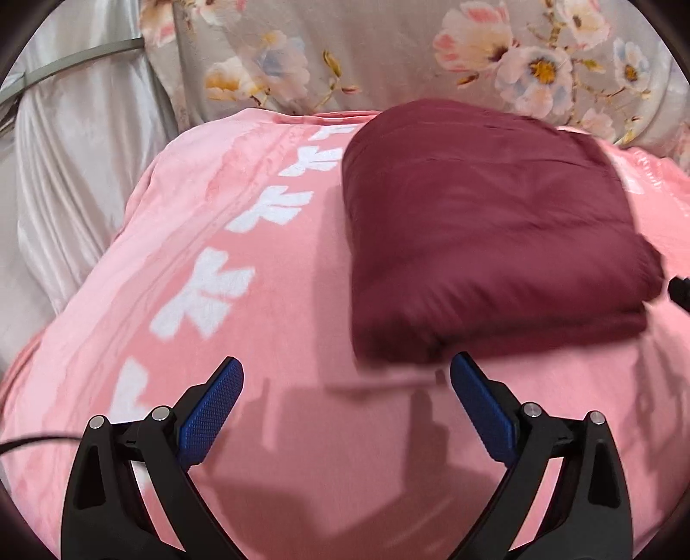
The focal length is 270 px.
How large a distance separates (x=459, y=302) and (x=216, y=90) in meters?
0.71

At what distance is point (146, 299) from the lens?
23.4 cm

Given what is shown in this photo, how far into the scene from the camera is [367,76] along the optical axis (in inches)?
17.51

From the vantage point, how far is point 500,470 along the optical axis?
89 mm

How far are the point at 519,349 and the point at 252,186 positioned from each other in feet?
1.36

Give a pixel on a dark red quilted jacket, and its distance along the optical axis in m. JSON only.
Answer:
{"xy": [487, 224], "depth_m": 0.101}

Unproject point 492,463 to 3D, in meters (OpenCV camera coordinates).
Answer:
(0.074, 0.091, 0.093)

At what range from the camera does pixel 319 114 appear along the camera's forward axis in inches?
21.39

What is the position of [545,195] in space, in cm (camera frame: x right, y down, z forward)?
(10.9, -4.6, 10.8)

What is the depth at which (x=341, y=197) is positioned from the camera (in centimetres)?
31.3

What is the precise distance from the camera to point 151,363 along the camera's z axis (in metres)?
0.17

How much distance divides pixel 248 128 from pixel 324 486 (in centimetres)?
61.0

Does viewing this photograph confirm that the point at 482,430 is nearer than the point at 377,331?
Yes

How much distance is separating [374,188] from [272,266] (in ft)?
0.42

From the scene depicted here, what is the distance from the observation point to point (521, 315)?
0.09 metres

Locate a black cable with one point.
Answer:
(24,441)

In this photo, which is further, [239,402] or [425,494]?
[239,402]

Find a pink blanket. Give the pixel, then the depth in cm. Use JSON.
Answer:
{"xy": [268, 302], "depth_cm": 20.2}

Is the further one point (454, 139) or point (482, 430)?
point (454, 139)

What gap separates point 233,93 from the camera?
1.620 ft
